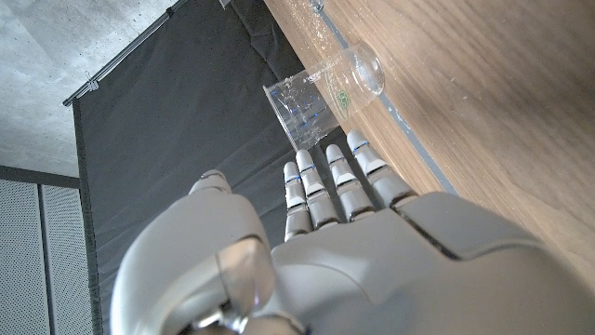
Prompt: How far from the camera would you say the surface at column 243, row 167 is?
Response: The surface at column 243, row 167 has a depth from the camera of 58.4 cm.

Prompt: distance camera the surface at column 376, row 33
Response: The z-distance from the camera to the surface at column 376, row 33 is 20.5 cm.

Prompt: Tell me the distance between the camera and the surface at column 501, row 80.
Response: The estimated depth of the surface at column 501, row 80 from the camera is 11.8 cm.

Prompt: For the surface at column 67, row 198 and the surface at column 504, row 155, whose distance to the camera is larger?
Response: As for the surface at column 67, row 198 and the surface at column 504, row 155, the farther away is the surface at column 67, row 198.

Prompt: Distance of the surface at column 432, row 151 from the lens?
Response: The camera sees the surface at column 432, row 151 at a depth of 21.5 cm.

